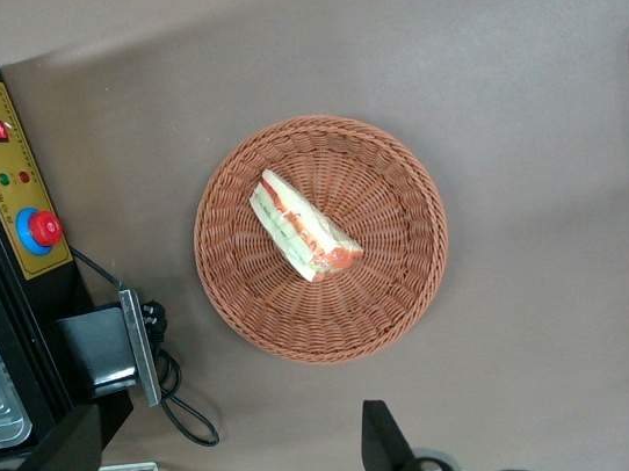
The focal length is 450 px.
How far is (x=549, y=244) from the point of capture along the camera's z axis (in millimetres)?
566

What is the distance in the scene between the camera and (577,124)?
0.54 metres

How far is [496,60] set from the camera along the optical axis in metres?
0.53

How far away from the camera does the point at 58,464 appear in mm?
110

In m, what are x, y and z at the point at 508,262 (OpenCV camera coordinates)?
(0.243, 0.035, 0.572)

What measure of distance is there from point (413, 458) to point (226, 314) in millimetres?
459

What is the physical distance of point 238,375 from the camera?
0.62m

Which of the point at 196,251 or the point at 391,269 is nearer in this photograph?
the point at 196,251

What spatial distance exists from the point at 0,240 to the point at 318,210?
0.33 meters

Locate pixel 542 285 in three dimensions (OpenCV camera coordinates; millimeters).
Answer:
(287, 64, 576)

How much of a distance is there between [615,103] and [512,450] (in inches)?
18.22

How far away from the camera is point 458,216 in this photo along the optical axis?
1.850 ft

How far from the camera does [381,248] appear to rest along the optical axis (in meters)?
0.57

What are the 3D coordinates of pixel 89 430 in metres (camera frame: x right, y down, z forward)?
(-0.068, 0.059, 0.131)

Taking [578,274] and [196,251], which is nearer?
[196,251]

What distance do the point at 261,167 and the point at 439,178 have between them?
0.707ft

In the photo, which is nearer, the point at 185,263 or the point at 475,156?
the point at 475,156

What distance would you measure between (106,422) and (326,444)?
0.30 m

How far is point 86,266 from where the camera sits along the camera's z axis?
59.2cm

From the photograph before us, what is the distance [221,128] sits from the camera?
55.3 cm

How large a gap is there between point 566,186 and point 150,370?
1.815ft
